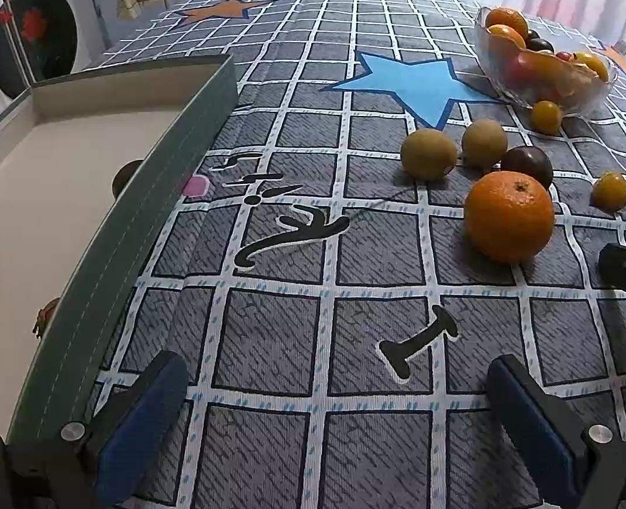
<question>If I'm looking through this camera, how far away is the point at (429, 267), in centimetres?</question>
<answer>13.7 centimetres.</answer>
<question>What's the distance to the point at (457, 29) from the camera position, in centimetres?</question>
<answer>33.1 centimetres.</answer>
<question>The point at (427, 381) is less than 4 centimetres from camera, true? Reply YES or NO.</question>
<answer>NO.</answer>
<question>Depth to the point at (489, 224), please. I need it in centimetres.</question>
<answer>12.2 centimetres.</answer>
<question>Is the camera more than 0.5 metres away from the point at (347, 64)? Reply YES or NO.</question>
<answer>NO.</answer>
